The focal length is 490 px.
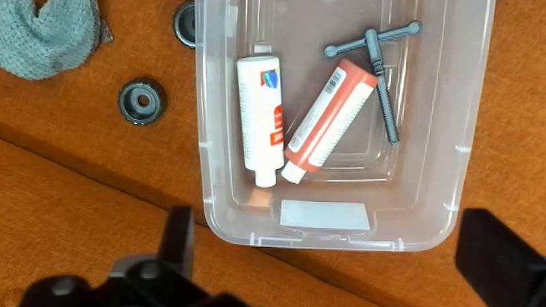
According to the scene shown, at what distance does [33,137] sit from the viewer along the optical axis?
0.678m

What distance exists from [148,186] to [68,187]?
11.4cm

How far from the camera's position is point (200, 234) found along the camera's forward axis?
0.685 m

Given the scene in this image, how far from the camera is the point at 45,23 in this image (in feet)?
1.840

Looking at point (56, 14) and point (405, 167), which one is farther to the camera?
point (405, 167)

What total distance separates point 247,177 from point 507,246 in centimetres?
55.5

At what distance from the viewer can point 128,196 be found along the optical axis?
2.264 feet

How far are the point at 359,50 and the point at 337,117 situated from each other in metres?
0.091

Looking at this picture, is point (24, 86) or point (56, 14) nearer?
point (56, 14)

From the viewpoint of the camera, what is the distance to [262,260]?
0.692m

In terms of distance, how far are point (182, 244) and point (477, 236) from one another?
88 mm

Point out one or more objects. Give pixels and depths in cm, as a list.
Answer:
- storage box [451, 96]: 53.8 cm
- T-handle screw [379, 59]: 60.3 cm

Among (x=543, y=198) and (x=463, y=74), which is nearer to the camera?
(x=463, y=74)

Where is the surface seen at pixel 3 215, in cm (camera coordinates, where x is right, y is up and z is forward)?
(-31.7, -7.3, 55.1)

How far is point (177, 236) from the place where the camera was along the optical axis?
0.132 meters

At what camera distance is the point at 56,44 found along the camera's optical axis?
22.48 inches

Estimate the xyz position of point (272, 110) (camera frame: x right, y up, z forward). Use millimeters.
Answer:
(-2, 54, 609)

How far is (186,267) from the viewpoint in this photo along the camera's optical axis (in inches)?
5.07
